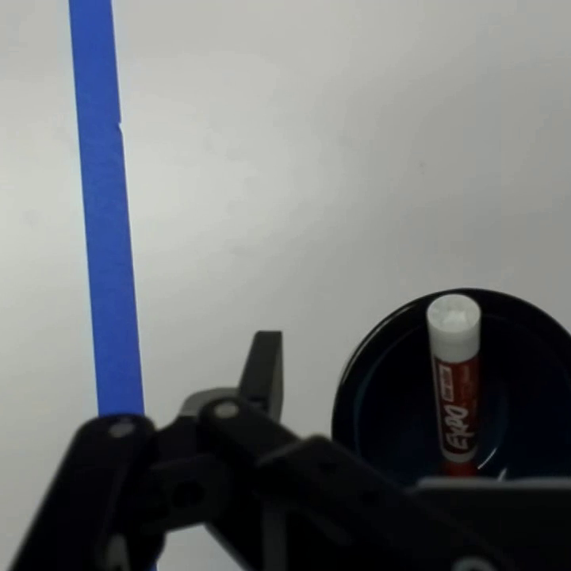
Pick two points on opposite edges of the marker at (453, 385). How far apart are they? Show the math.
Physical size ≈ 1.7 cm
Endpoints: (434, 385), (478, 385)
Size in pixels = 478 - 434 = 44 px
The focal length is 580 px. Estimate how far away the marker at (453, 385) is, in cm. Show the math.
Depth = focal length · physical size / size in pixels = 580 · 1.7 / 44 = 22.4 cm
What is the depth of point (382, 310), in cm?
31.1
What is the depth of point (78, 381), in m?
0.30
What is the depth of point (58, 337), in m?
0.31
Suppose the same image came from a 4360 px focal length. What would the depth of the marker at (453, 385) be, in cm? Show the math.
Depth = focal length · physical size / size in pixels = 4360 · 1.7 / 44 = 168.5 cm
